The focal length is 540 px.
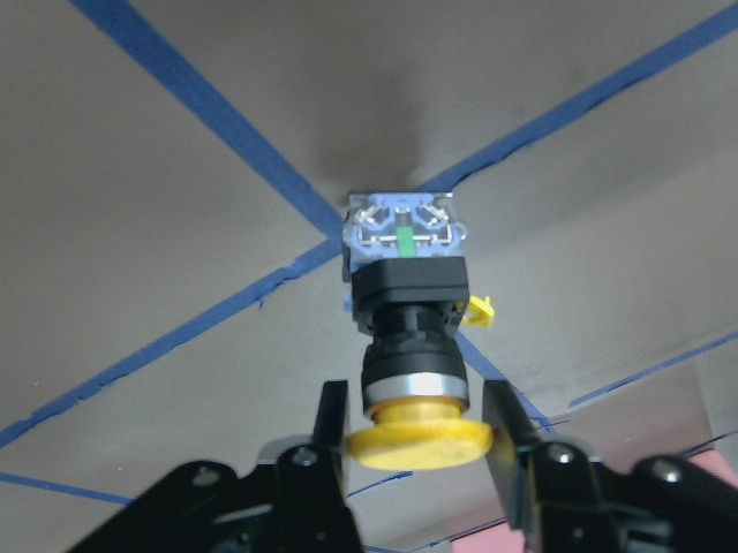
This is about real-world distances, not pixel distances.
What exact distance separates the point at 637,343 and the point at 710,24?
0.659 feet

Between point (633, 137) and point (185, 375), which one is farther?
point (185, 375)

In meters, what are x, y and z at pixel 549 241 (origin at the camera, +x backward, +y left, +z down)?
(-0.223, -0.070, -0.014)

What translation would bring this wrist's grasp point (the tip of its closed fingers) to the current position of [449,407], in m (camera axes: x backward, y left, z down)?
(0.026, -0.006, -0.006)

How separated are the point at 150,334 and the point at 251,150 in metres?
0.099

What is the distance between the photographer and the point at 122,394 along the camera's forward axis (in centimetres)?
24.5

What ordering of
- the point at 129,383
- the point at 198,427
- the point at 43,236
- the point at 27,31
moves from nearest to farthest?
the point at 27,31 → the point at 43,236 → the point at 129,383 → the point at 198,427

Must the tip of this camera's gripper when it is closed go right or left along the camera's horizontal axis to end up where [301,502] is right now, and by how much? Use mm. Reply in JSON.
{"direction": "left", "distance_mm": 24}

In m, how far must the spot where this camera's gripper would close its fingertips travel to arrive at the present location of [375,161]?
0.077

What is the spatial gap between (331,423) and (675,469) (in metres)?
0.071

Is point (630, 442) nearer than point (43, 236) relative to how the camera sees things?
No

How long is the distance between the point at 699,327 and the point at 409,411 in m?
0.258

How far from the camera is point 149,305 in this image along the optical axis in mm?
203

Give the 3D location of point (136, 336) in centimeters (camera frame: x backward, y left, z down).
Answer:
(-21.6, 9.7, 2.5)

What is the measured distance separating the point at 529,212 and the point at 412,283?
8.3 cm

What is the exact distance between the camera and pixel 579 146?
18.5 cm

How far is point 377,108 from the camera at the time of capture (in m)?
0.158

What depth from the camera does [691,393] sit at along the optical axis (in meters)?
0.400

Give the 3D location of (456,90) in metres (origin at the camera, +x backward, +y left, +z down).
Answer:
(-0.158, -0.023, -0.054)

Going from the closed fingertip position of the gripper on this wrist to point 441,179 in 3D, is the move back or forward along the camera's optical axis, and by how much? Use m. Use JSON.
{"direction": "forward", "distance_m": 0.025}

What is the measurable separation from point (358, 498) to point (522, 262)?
279mm

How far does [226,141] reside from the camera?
0.156 m

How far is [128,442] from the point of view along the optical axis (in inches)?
11.07

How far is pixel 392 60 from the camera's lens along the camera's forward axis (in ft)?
0.482

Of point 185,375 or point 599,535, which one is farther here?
point 185,375

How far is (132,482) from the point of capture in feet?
1.044

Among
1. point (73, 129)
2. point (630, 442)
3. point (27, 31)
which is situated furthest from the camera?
point (630, 442)
